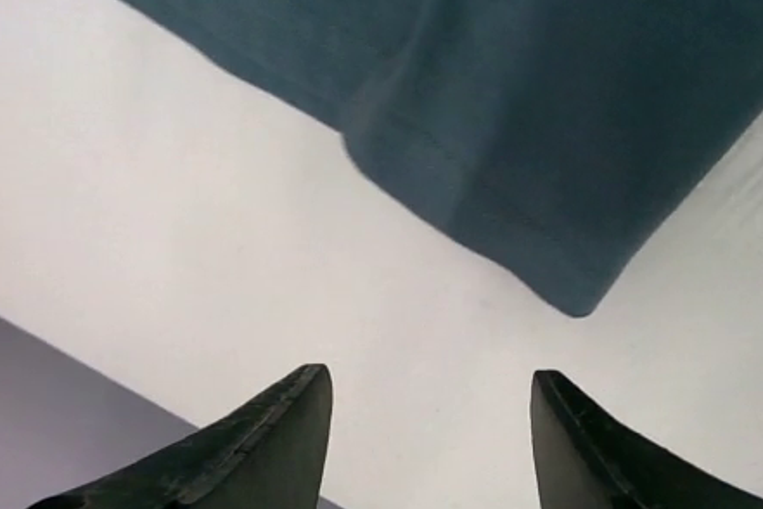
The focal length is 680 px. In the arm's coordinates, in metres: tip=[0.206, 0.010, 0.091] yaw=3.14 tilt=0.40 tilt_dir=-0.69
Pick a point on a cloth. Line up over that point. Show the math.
Cloth: at (533, 56)
Going straight down, the gripper lands at: (511, 228)
Offset right in the picture ≈ 0.004 m
Offset up in the picture ≈ 0.051 m
Picture right, in the arm's axes = (cos(yaw), sin(yaw)) = (cos(3.14), sin(3.14)) = (-1.000, 0.002)
Picture up, in the arm's axes = (-sin(yaw), cos(yaw)) = (-0.002, -1.000)
Move = offset right * picture right + offset up * picture up = 0.004 * (-1.000, 0.002) + 0.051 * (-0.002, -1.000) = (-0.004, -0.051) m
Goal = tip + move = (0.206, 0.010) + (-0.004, -0.051) = (0.202, -0.041) m
Distance to move = sqrt((-0.004)^2 + (-0.051)^2) = 0.051 m
Lined up already (within 0.02 m)? 0.051 >= 0.02, so no
